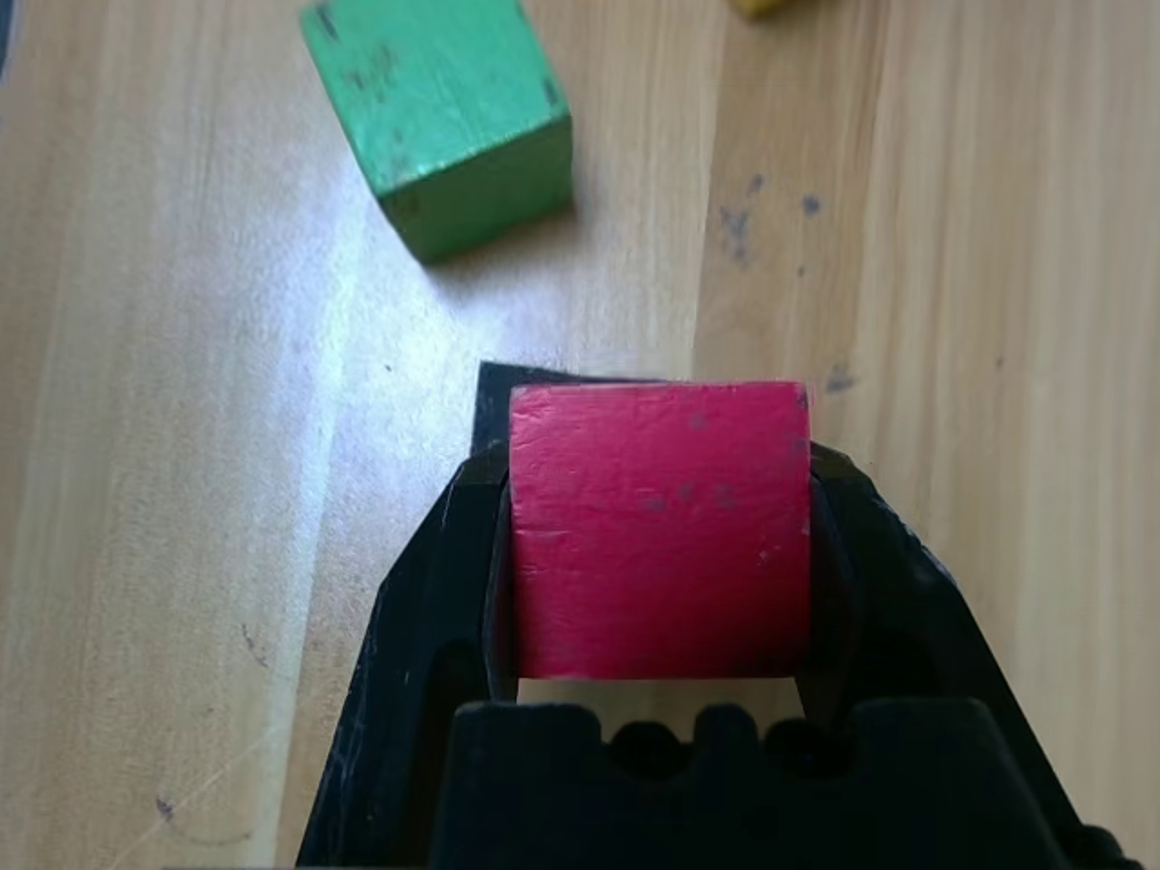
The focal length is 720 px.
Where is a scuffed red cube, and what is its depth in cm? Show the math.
Location: (660, 530)
Opposite edges: (512, 531), (809, 531)
Span in the image = 809 - 512 = 297 px
Actual span: about 4.0 cm
Depth = focal length * actual span / span in the image = 720 * 4.0 / 297 = 9.7 cm
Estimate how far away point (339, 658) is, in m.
0.15
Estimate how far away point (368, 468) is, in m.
0.16
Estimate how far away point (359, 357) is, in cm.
16.2
